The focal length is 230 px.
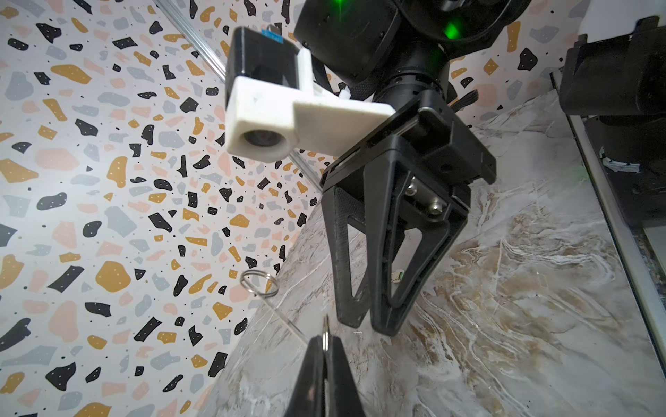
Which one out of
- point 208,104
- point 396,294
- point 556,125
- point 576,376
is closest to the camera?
point 396,294

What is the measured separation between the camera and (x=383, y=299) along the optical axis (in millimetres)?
119

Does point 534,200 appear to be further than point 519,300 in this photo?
Yes

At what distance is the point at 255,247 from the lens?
0.765 metres

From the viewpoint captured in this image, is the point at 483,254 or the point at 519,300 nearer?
the point at 519,300

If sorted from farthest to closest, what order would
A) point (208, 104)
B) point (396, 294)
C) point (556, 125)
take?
point (208, 104), point (556, 125), point (396, 294)

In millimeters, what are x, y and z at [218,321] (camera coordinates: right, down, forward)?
(-307, 271, 648)

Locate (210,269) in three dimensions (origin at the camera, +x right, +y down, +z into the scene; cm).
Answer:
(-33.6, 13.9, 66.4)

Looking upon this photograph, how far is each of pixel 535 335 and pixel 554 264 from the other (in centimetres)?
8.7

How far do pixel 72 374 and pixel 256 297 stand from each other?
0.395 m

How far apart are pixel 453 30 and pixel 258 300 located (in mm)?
743

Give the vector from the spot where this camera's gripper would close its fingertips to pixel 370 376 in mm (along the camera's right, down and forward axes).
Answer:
(58, 160, 235)

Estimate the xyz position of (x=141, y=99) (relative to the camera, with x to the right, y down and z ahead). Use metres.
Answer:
(-0.503, -0.293, 0.624)

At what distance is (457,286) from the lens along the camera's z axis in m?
0.334

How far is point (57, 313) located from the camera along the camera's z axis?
0.459 meters

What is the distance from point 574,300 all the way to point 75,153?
89.6 centimetres

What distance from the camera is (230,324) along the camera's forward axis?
0.668 metres

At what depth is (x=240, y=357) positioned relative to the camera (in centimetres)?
57.1

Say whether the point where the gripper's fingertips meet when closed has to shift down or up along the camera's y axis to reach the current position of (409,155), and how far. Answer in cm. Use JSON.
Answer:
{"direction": "up", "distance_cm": 8.2}

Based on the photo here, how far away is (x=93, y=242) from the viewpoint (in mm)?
515

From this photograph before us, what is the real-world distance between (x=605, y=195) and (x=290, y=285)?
606 mm

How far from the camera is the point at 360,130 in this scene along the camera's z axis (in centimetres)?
14.3

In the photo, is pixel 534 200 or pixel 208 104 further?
pixel 208 104

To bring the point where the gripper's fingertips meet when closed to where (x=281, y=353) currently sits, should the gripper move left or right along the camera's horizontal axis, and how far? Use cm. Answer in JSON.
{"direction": "left", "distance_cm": 9.8}

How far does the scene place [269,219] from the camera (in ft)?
2.680

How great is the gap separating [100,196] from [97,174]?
0.049 metres

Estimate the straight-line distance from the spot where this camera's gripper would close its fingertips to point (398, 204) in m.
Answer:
0.072
